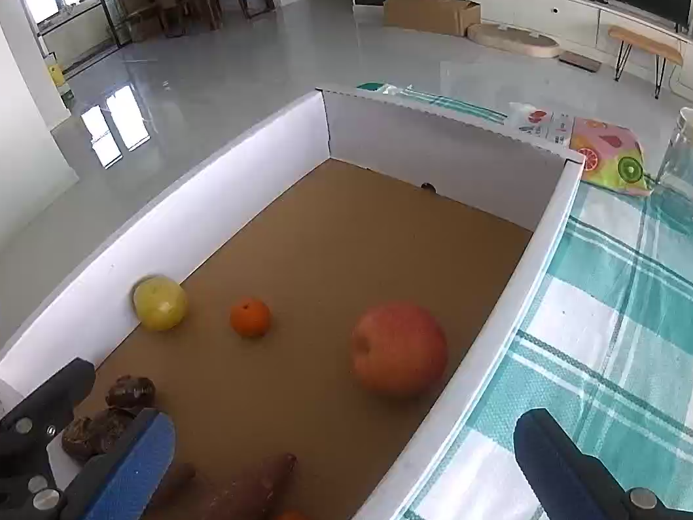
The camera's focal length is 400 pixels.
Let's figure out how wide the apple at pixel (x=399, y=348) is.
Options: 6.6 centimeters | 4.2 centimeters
6.6 centimeters
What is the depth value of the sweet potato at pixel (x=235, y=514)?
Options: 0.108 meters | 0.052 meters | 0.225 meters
0.225 meters
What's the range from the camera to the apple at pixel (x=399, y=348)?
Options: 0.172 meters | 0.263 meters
0.263 meters
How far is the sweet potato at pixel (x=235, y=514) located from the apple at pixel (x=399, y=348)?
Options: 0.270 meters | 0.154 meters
0.154 meters
